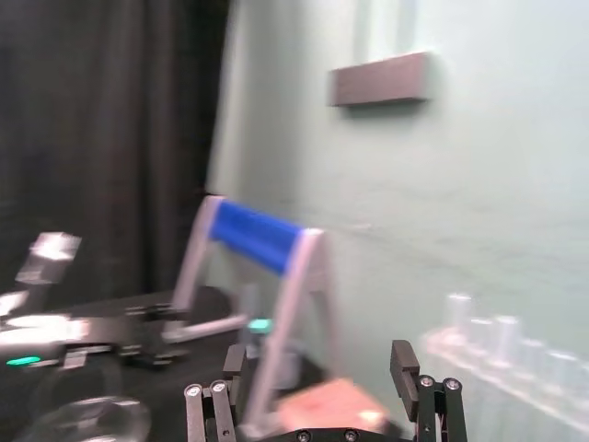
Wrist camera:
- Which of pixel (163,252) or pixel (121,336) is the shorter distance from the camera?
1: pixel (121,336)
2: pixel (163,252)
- 1: pixel (121,336)
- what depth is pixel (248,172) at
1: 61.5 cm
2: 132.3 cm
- 2: 132.3 cm
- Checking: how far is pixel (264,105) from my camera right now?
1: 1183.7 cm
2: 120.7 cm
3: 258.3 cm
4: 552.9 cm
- 2: 120.7 cm
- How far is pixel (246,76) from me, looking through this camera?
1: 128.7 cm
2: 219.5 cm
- 1: 128.7 cm
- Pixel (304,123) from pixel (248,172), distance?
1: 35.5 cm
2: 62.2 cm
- 1: 35.5 cm
